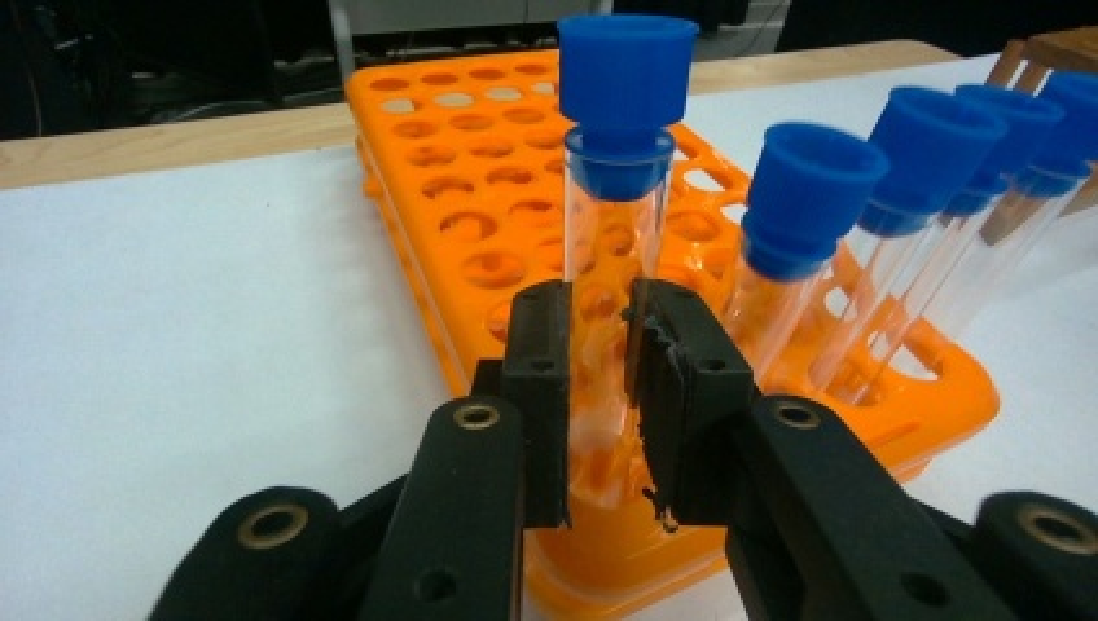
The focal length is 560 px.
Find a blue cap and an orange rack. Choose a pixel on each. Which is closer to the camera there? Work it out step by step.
Blue cap: pixel (822, 169), depth: about 7.3 cm
Orange rack: pixel (462, 125), depth: about 23.1 cm
Compare the depths: 7.3 < 23.1
Closer to the camera: blue cap
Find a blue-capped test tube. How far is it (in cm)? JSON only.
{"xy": [936, 135], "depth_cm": 7.9}
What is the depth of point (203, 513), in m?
0.15
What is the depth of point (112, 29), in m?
1.55
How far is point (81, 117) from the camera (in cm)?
113.8
